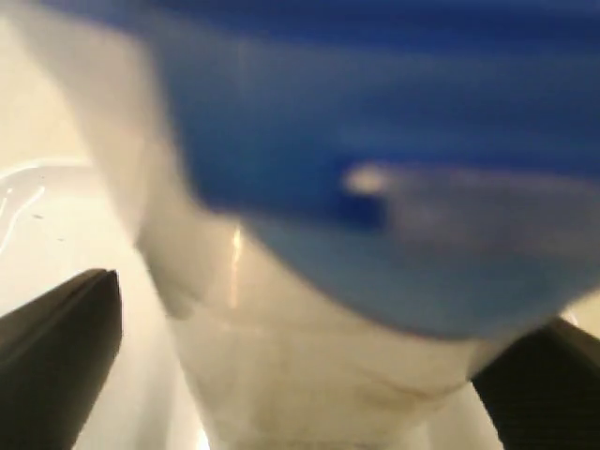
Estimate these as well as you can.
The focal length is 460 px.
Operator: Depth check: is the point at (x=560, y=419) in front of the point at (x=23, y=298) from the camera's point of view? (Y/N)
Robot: Y
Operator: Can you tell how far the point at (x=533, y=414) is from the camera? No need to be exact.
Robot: approx. 0.09 m
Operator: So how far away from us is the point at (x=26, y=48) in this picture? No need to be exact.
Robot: approx. 0.31 m
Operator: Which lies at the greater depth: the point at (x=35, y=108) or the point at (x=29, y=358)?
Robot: the point at (x=35, y=108)
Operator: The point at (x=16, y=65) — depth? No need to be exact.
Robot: approx. 0.30 m
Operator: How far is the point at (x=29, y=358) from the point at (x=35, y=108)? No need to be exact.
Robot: approx. 0.24 m
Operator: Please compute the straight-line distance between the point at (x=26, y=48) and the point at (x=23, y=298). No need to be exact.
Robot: approx. 0.19 m
